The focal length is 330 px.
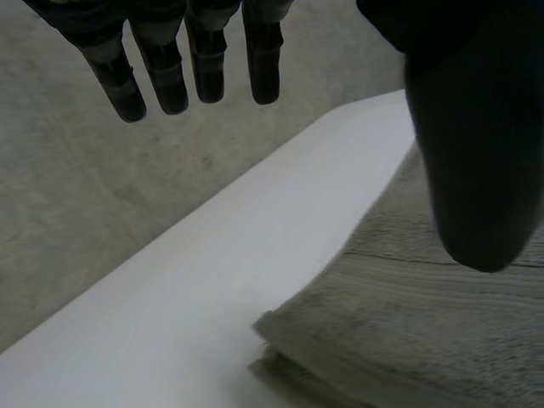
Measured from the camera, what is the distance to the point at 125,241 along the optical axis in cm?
63.9

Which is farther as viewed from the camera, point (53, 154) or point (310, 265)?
point (53, 154)

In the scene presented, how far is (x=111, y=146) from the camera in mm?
619

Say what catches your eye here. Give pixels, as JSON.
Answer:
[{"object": "towel", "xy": [426, 332]}]

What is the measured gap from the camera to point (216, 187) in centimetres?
75.1

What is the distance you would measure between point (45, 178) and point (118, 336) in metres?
0.314

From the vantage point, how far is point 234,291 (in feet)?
1.376

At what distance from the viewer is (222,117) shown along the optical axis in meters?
0.756

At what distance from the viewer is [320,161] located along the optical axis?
2.254ft

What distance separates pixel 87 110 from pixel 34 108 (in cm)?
7.9

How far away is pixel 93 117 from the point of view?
59.9cm

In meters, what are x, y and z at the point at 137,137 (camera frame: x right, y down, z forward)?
(-0.263, -0.135, 0.645)

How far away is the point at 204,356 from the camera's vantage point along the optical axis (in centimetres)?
34.3

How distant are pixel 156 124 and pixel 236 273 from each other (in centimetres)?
38.2

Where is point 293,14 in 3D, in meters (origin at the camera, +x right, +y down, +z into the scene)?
(0.055, -0.510, 0.879)

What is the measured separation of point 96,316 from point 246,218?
0.894 ft

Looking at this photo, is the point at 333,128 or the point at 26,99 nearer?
the point at 26,99

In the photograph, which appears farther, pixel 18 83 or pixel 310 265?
pixel 18 83
